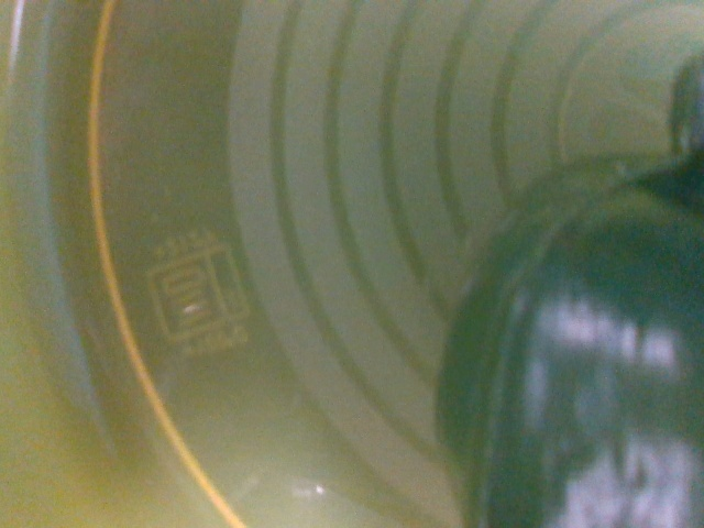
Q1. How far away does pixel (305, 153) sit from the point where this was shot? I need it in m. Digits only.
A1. 0.089

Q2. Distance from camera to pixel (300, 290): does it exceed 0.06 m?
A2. yes

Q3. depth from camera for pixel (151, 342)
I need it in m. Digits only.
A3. 0.089

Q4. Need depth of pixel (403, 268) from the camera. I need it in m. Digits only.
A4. 0.088

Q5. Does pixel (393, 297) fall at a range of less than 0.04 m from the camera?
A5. no

